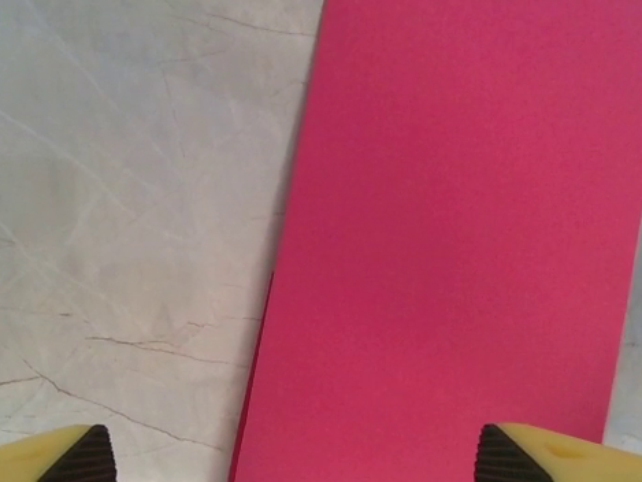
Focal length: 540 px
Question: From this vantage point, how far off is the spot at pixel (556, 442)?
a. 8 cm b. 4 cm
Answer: a

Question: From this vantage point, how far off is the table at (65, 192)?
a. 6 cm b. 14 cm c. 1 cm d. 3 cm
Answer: b

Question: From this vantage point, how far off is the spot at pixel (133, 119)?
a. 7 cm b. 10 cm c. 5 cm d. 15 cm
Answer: d

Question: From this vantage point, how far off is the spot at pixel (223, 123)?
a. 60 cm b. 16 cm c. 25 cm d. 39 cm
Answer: b

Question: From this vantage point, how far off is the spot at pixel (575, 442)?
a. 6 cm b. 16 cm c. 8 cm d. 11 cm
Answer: c

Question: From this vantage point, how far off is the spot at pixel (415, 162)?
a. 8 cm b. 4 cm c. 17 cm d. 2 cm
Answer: c

